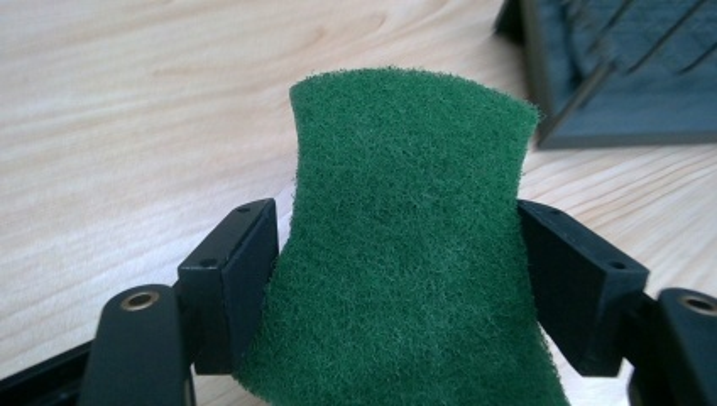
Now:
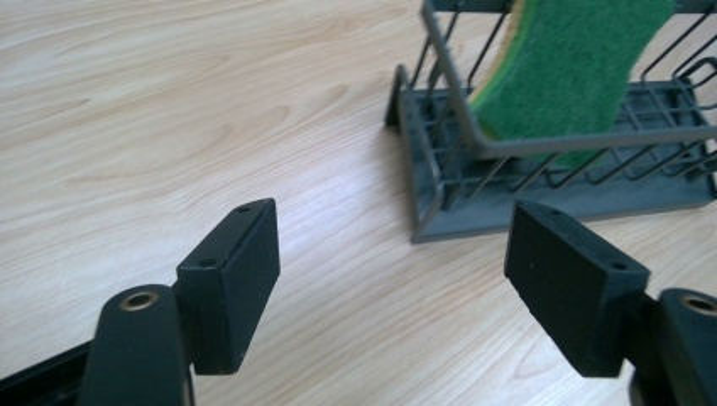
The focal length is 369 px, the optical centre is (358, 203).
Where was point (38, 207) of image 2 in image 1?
[123, 95]
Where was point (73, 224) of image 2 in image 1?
[159, 114]
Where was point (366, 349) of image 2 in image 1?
hidden
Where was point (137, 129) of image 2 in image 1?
[225, 28]
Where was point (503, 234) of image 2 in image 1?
[646, 152]
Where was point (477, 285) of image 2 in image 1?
[624, 203]
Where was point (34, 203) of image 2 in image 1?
[119, 92]
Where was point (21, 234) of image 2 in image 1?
[106, 120]
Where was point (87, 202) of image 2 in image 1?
[173, 93]
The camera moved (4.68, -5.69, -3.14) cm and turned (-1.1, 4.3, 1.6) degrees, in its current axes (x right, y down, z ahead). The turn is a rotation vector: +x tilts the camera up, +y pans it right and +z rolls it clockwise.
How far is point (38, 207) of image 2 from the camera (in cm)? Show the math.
Same point in image 1: (123, 95)
Lens distortion: small
Without the rotation = (123, 95) rotated by (1.1, -4.3, -1.6) degrees = (77, 89)
Disparity in y = 89 - 207 = -118 px
Pixels from centre = 89 - 203 = -114 px
Depth = (focal length * move down - pixels from centre * move ahead) / disparity = (369 * (-5.69) - (-114) * (-3.14)) / (-118) = (-2099.61 - 357.96) / (-118) = -2457.57 / (-118) = 20.8 cm
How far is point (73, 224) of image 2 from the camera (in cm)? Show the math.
Same point in image 1: (159, 114)
Lens distortion: small
Without the rotation = (159, 114) rotated by (1.1, -4.3, -1.6) degrees = (118, 109)
Disparity in y = 109 - 224 = -115 px
Pixels from centre = 109 - 203 = -94 px
Depth = (focal length * move down - pixels from centre * move ahead) / disparity = (369 * (-5.69) - (-94) * (-3.14)) / (-115) = (-2099.61 - 295.16) / (-115) = -2394.77 / (-115) = 20.8 cm
